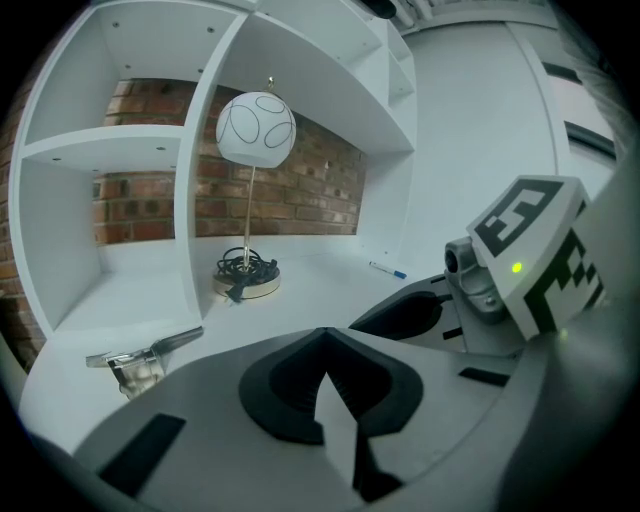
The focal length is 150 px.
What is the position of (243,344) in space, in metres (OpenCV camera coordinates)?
(-0.099, 0.115, 0.161)

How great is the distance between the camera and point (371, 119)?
380 mm

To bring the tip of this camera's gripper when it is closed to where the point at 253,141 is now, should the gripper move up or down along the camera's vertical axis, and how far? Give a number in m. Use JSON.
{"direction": "up", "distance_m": 0.205}

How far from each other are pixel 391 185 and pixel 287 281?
1.983 ft

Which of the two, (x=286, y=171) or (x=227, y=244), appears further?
(x=286, y=171)

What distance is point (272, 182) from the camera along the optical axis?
0.48m

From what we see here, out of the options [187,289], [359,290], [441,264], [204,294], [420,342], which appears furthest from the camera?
[441,264]

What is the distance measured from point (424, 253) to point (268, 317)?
24.00 inches

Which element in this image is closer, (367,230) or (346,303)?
(346,303)

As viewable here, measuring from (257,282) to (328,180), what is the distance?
1.825ft

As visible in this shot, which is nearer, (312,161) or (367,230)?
(312,161)

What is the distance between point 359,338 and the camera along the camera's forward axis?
0.283ft

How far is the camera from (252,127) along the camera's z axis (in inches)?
6.10

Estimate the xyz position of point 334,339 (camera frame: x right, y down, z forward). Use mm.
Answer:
(8, 56, 90)

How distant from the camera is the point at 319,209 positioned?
0.66 metres

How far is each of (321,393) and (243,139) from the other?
315 mm

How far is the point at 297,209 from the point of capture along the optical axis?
58.2cm

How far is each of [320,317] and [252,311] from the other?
11.3 centimetres

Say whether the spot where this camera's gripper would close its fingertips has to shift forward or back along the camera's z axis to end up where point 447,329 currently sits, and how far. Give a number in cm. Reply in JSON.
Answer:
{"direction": "back", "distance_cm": 4.1}

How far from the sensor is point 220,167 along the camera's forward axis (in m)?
0.36

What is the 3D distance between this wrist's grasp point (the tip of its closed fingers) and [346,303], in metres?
0.19

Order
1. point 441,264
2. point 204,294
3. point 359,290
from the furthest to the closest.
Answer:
point 441,264, point 359,290, point 204,294

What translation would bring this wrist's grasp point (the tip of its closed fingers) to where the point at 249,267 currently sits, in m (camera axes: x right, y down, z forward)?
(-0.143, -0.027, 0.156)

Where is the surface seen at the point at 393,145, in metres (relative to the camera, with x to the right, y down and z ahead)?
(0.300, -0.452, 0.518)

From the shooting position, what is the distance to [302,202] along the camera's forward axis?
0.59m

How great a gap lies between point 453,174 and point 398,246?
37.3 centimetres

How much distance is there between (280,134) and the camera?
0.590 ft
